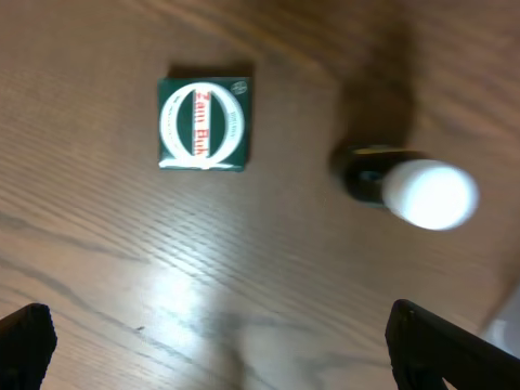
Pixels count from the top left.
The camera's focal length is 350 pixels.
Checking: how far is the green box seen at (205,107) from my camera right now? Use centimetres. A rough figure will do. 24
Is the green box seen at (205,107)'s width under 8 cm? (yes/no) Yes.
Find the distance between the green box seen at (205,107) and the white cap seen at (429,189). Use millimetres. 144
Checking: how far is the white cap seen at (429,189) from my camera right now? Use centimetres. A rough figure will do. 15
